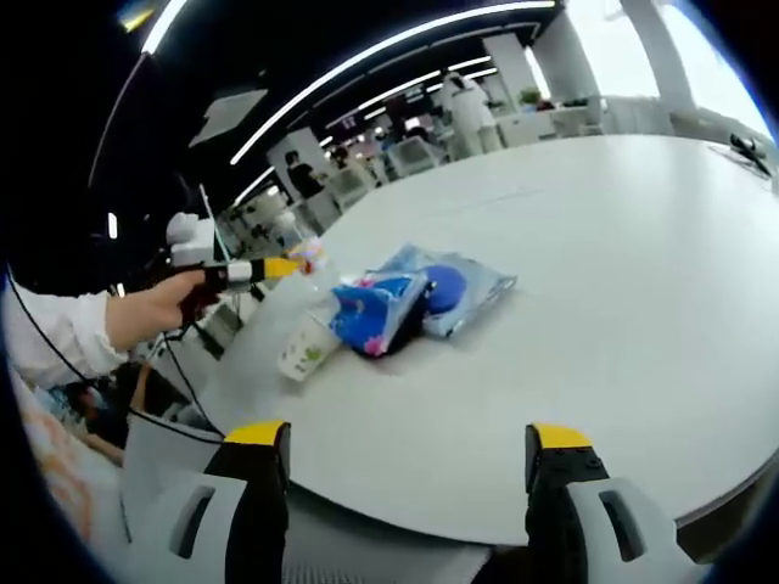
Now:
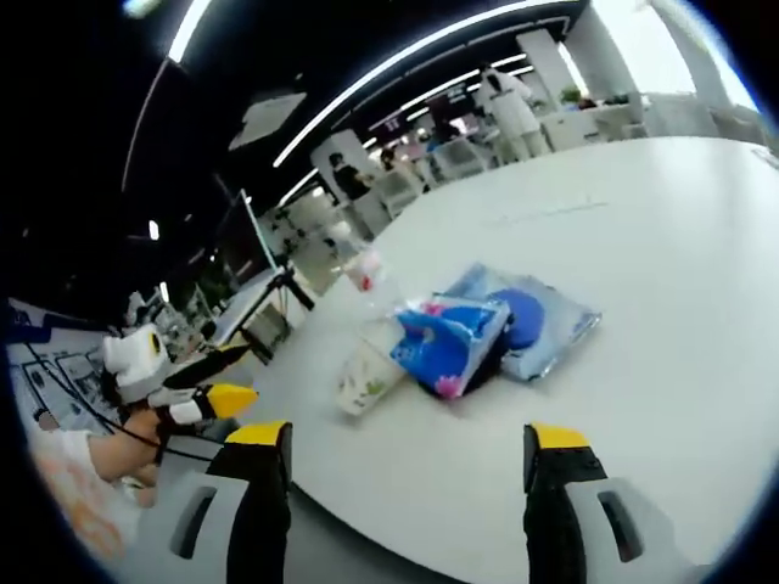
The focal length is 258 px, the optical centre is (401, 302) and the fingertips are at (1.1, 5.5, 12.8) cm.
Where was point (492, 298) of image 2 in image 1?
[416, 271]
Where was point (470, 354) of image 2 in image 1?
[389, 312]
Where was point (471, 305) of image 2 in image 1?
[396, 277]
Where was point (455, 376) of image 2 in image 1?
[380, 335]
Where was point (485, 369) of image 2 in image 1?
[406, 328]
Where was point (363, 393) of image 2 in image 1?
[303, 359]
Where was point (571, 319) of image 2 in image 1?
[487, 284]
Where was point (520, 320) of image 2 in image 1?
[441, 288]
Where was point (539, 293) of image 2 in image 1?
[462, 267]
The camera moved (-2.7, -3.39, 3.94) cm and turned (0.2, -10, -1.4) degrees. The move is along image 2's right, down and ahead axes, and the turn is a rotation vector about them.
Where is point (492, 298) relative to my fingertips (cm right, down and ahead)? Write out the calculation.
In image 1: (416, 271)
Lens distortion: too large to triangulate
Estimated depth ≈ 32.6 cm
Right of the camera ≈ 11.9 cm
Down from the camera ≈ -0.6 cm
Offset = (right, down, depth) − fingertips = (11.9, -0.6, 32.6) − (1.1, 5.5, 12.8) = (10.8, -6.1, 19.8) cm
If I closed now, would that point be between the fingertips? no
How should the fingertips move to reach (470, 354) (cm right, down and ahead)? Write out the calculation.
In image 1: (389, 312)
Lens distortion: small
Without the rotation = (389, 312) rotated by (-0.2, 10, 1.4) degrees = (434, 313)
Disparity in y = 313 − 354 = -41 px
Pixels from centre = 313 − 302 = 11 px
Depth = (focal length × move down − pixels from centre × move ahead) / disparity = (258 × (-3.39) − 11 × 3.94) / (-41) = (-874.62 − 43.34) / (-41) = -917.96 / (-41) = 22.4 cm
Right of the camera ≈ 6.2 cm
Down from the camera ≈ 4.7 cm
Offset = (right, down, depth) − fingertips = (6.2, 4.7, 22.4) − (1.1, 5.5, 12.8) = (5.1, -0.8, 9.6) cm
If I closed now, would that point be between the fingertips? no
